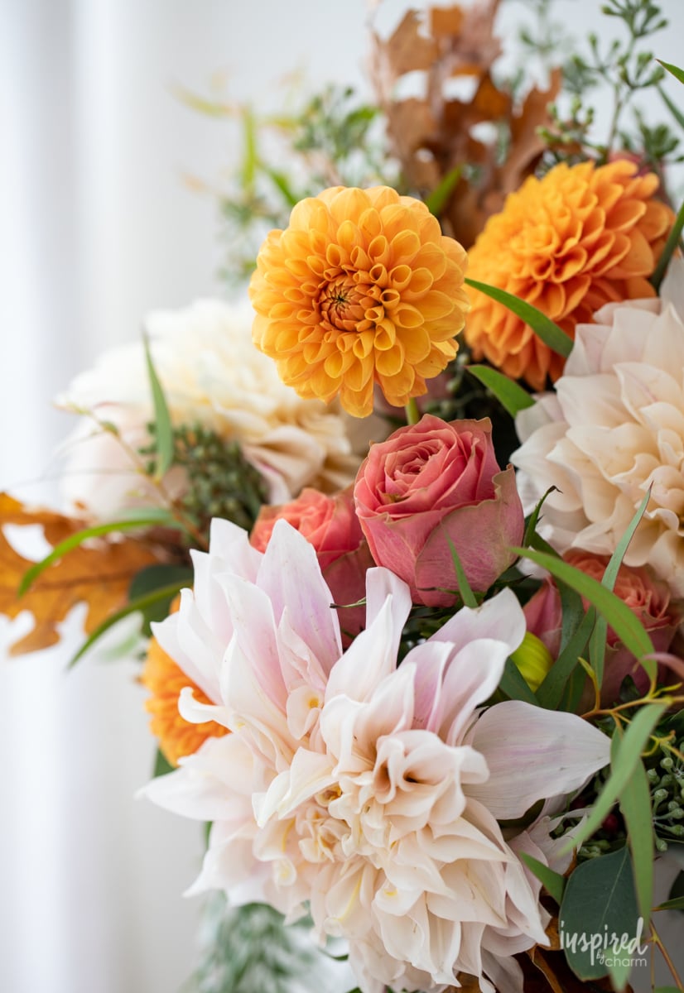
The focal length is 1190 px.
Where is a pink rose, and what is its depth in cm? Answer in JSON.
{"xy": [440, 507], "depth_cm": 39.1}
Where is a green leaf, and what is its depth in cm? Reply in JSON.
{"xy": [610, 584], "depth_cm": 39.4}
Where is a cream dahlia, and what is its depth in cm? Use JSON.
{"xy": [204, 398], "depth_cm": 59.8}
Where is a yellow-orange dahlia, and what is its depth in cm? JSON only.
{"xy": [359, 298], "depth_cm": 39.0}
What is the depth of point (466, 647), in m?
0.380
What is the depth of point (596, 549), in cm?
45.3
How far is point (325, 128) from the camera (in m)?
0.695
